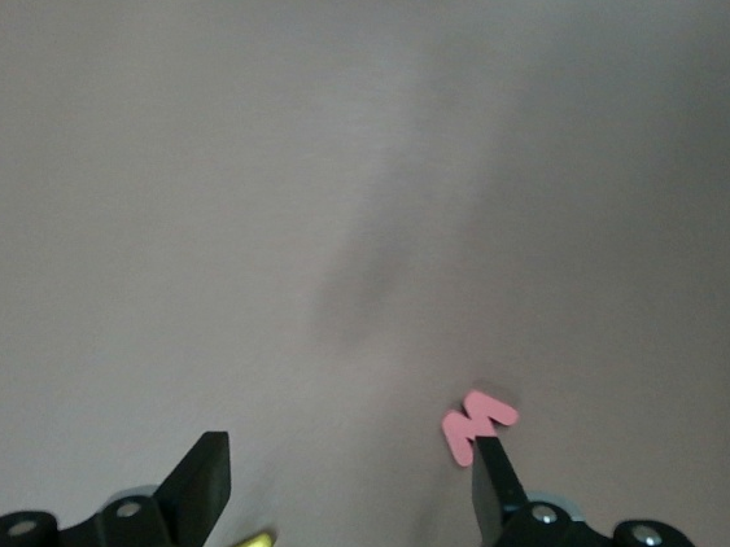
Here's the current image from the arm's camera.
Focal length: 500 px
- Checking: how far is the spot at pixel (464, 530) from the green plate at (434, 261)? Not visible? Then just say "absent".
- absent
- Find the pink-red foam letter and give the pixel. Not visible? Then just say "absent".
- (473, 424)
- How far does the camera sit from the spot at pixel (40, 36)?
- Approximately 25.1 cm.
